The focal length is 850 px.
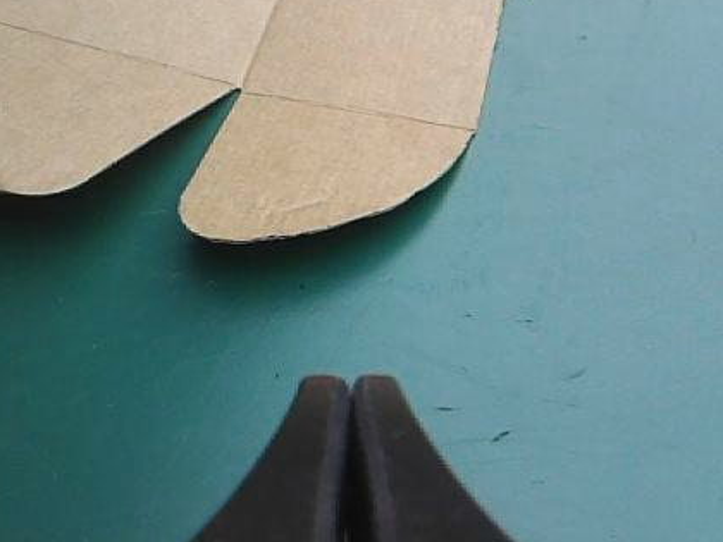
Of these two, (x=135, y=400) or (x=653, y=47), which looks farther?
(x=653, y=47)

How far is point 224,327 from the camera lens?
0.29m

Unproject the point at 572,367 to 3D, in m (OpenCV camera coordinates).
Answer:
(0.069, 0.031, 0.283)

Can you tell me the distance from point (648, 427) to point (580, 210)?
0.08 metres

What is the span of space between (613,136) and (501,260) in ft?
0.25

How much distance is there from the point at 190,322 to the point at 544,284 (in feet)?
0.41

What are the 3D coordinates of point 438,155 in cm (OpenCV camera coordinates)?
(2.9, -4.4, 32.2)

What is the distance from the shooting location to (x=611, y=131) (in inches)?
13.17

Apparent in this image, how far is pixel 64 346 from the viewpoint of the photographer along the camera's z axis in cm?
28.8

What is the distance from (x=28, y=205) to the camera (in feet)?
1.04

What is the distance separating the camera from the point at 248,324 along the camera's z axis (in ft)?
0.96

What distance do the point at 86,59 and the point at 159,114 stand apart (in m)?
0.05

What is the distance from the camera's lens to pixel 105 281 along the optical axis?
0.30 meters

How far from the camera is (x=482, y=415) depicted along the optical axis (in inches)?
10.82

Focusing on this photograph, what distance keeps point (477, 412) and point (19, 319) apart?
158 millimetres

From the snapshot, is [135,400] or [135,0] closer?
[135,400]

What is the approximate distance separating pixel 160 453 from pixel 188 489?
0.01 meters

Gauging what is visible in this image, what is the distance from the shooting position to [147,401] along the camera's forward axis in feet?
0.91

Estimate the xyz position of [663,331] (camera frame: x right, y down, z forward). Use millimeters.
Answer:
(101, 20, 290)

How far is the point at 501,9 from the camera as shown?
372mm
